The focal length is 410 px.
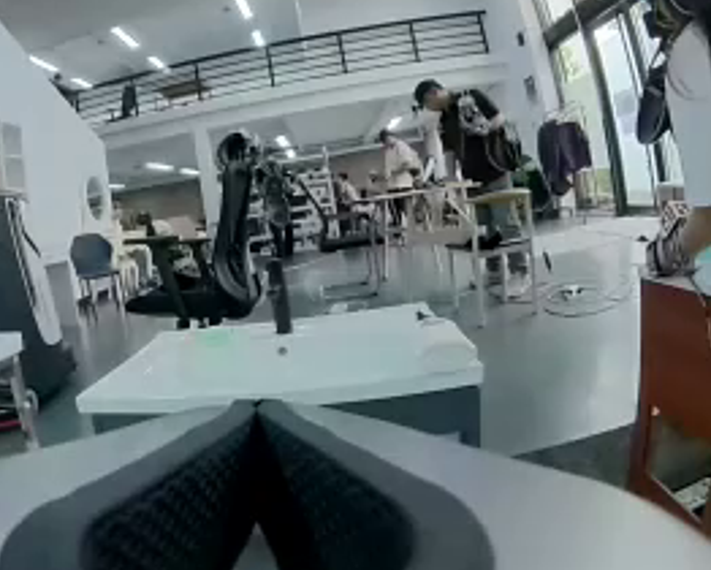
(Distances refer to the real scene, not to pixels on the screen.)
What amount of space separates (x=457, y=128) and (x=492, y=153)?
27.5 cm

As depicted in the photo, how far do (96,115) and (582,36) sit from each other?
776.1cm

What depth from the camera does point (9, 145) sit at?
2.572m

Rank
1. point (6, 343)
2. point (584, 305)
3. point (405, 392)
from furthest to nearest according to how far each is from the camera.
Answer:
1. point (584, 305)
2. point (6, 343)
3. point (405, 392)

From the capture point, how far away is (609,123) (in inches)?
186.44

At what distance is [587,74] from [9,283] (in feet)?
21.029

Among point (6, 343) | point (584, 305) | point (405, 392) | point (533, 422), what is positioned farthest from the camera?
point (584, 305)

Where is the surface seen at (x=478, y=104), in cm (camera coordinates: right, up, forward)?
(83.4, 112.3, 249.8)

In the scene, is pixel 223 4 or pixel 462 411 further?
pixel 223 4

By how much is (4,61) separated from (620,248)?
5.895m

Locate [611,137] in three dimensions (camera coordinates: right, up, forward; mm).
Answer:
(3309, 1699, 4758)

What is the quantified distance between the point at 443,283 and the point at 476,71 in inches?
187.01

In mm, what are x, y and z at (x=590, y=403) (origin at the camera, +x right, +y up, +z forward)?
(803, -416, 1382)

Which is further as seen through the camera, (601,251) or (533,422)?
(601,251)

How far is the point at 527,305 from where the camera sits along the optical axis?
249.0 cm

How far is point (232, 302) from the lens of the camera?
175.4 cm

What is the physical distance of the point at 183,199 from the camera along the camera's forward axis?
250.14 inches

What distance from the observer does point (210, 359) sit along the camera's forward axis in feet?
2.779

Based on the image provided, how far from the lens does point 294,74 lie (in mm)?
6268

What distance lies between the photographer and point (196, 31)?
587.2cm

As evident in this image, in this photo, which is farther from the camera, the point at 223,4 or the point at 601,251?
the point at 223,4

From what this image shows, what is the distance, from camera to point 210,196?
246.94 inches

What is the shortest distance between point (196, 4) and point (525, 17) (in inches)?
211.07
